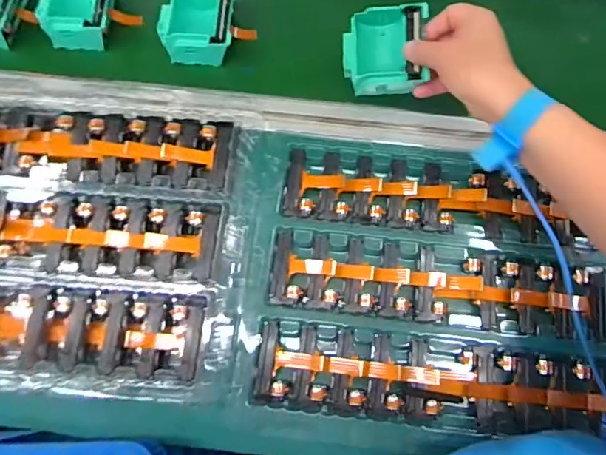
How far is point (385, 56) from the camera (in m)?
0.433
